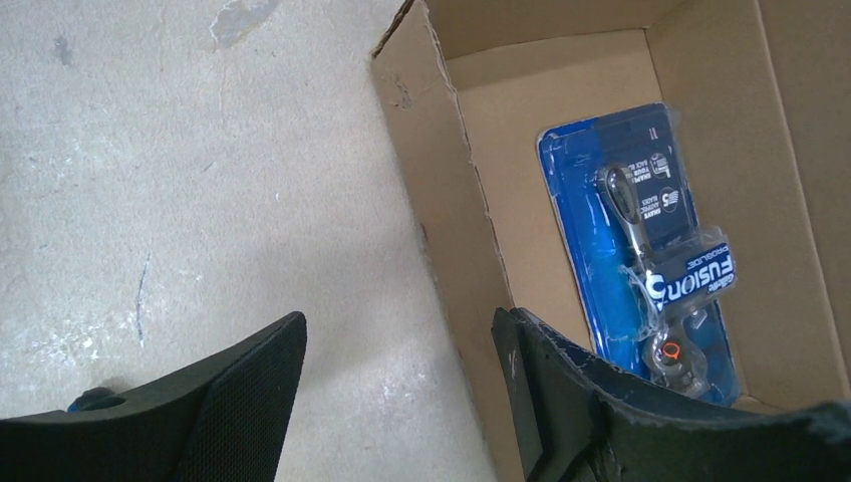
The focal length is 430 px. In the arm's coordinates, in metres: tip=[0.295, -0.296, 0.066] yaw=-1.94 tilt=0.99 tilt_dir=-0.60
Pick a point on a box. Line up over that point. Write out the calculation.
Box: at (743, 60)
Where the gripper would land: (375, 308)
Error right in the image ≈ 0.178 m
Error up in the image ≈ 0.128 m
Image right, in the arm's axes = (cos(yaw), sin(yaw)) = (cos(-1.94), sin(-1.94)) = (-0.361, -0.933)
Image up, in the arm's axes = (-sin(yaw), cos(yaw)) = (0.933, -0.361)
Move = error right × image right + error up × image up = 0.178 × (-0.361, -0.933) + 0.128 × (0.933, -0.361) = (0.055, -0.212) m
Target = tip + move = (0.295, -0.296) + (0.055, -0.212) = (0.350, -0.508) m
Length of the move = √(0.055² + (-0.212)²) = 0.219 m
Lined up to begin with (within 0.02 m)? 0.219 ≥ 0.02, so no
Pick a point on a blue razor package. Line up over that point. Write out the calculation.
Blue razor package: at (654, 265)
Where the gripper would land: (375, 308)
Error right in the image ≈ 0.143 m
Error up in the image ≈ 0.023 m
Image right, in the arm's axes = (cos(yaw), sin(yaw)) = (cos(-1.94), sin(-1.94)) = (-0.361, -0.933)
Image up, in the arm's axes = (-sin(yaw), cos(yaw)) = (0.933, -0.361)
Move = error right × image right + error up × image up = 0.143 × (-0.361, -0.933) + 0.023 × (0.933, -0.361) = (-0.030, -0.142) m
Target = tip + move = (0.295, -0.296) + (-0.030, -0.142) = (0.265, -0.438) m
Length of the move = √((-0.030)² + (-0.142)²) = 0.145 m
Lined up to begin with (within 0.02 m)? 0.145 ≥ 0.02, so no
